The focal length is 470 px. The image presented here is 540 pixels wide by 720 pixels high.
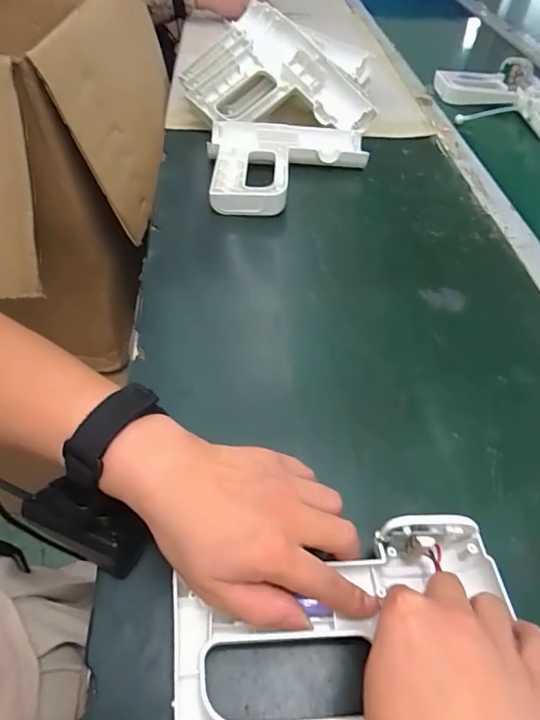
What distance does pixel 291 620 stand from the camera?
24.4cm

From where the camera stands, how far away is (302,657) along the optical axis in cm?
26.5

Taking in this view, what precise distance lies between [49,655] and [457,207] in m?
0.608

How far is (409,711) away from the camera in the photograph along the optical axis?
18.0 cm

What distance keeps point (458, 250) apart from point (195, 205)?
302 mm

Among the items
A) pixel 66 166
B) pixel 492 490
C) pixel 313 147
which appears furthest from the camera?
pixel 313 147

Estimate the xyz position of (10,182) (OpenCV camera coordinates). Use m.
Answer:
(-0.246, -0.170, 0.452)

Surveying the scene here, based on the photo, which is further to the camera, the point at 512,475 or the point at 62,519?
the point at 512,475

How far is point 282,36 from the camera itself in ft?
2.117

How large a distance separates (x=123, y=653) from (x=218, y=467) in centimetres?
11.3

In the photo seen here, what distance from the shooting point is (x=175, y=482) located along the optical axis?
249 millimetres

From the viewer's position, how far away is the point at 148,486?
0.807 feet

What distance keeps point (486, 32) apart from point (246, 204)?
187.2 cm

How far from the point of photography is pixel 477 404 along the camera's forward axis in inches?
15.06

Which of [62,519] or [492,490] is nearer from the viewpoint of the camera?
[62,519]

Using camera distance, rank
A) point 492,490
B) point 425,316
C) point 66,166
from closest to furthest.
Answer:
1. point 492,490
2. point 425,316
3. point 66,166

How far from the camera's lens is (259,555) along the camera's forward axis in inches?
9.20

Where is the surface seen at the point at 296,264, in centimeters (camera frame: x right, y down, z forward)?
(2.9, -10.1, 48.7)

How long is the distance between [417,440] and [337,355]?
0.324 feet

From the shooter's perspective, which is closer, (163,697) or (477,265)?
(163,697)

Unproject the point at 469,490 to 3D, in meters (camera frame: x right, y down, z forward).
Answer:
(0.145, 0.094, 0.336)

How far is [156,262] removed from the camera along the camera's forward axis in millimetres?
476

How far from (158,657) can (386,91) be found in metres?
0.838
